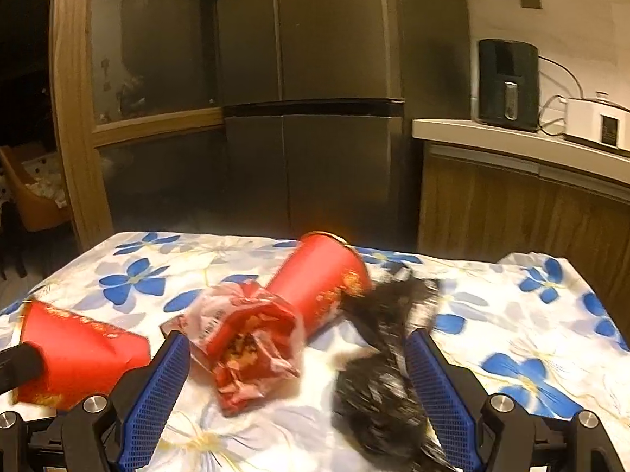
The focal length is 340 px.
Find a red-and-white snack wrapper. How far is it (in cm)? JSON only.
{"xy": [245, 333], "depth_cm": 21.0}
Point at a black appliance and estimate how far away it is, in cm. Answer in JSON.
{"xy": [507, 64], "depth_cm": 77.1}
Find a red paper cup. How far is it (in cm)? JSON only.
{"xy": [323, 267], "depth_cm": 27.1}
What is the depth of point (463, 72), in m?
0.975
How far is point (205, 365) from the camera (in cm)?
19.9
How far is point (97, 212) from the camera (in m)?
0.974
